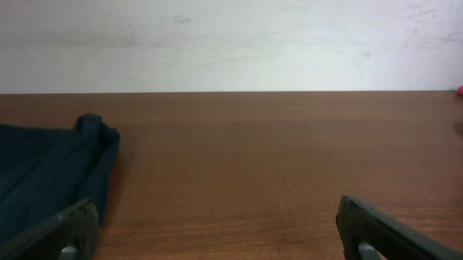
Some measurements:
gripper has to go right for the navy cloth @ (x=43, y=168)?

No

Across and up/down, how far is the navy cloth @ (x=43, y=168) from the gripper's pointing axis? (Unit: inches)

left by 8 and down by 4

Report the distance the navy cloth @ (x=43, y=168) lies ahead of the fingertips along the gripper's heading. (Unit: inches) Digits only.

6

